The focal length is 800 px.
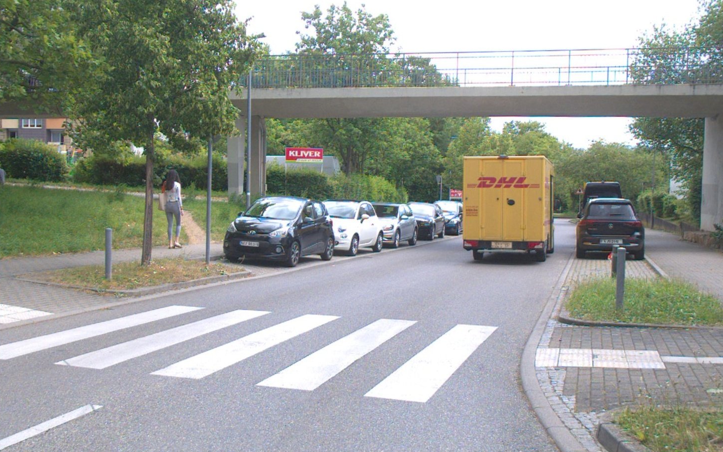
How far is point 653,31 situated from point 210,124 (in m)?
29.6

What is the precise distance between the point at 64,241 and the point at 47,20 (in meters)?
4.35

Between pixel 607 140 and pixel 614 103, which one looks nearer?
pixel 614 103

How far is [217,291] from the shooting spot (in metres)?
12.9

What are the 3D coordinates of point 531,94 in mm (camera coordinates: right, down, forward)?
(6087, -4484, 28863)

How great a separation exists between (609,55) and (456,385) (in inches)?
953

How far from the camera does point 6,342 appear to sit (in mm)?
7979

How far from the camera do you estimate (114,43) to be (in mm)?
14109

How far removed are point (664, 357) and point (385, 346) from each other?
2.62m

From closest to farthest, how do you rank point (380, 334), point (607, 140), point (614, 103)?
point (380, 334) → point (614, 103) → point (607, 140)

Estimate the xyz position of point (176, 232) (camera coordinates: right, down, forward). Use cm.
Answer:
(-448, 15, 1929)

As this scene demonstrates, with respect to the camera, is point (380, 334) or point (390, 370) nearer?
point (390, 370)

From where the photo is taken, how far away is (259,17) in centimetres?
1444

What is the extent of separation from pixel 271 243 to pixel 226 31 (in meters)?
5.44

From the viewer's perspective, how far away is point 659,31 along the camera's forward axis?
3764 centimetres

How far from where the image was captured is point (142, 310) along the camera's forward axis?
412 inches

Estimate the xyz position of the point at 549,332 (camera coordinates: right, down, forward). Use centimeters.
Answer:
(208, 112, 907)

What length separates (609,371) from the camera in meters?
6.89

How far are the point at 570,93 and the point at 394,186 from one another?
35.0 m

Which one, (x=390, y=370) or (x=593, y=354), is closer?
(x=390, y=370)

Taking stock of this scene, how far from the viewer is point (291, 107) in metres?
31.0

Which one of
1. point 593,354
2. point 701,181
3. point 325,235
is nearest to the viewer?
point 593,354

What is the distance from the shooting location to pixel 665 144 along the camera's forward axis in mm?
37176
